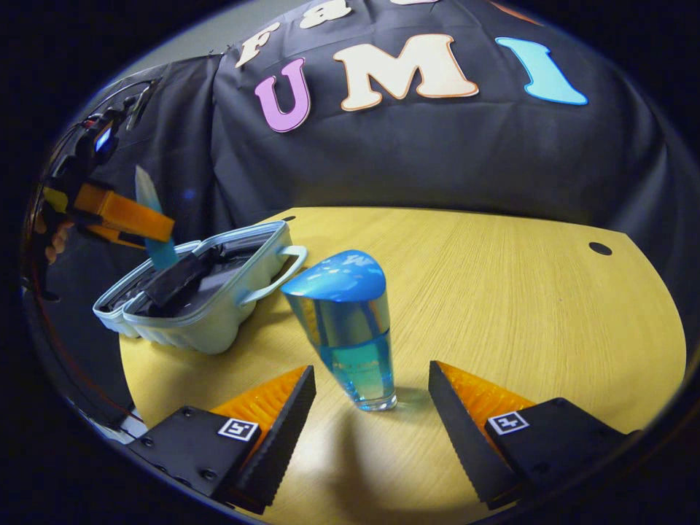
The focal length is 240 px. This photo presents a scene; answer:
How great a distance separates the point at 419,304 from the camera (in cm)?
28.2

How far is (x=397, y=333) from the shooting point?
24.6 cm

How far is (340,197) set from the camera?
73.2 centimetres

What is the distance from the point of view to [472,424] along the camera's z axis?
0.064 m

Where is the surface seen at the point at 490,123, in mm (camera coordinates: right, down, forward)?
(316, -378, 379)

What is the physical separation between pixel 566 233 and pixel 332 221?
60.5cm

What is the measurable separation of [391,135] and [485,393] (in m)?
0.640

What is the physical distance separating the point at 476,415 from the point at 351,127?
0.719 metres

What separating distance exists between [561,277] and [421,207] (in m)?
0.437

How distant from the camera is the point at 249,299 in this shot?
0.282m

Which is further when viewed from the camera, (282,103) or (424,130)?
(282,103)

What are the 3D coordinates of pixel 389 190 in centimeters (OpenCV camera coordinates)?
(10.8, -23.4, 63.4)

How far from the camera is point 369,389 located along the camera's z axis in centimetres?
12.7

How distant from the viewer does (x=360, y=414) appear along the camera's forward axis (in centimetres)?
16.4

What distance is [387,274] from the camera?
36.0cm

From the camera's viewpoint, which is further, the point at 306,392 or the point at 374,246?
the point at 374,246

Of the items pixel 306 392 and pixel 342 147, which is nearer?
pixel 306 392
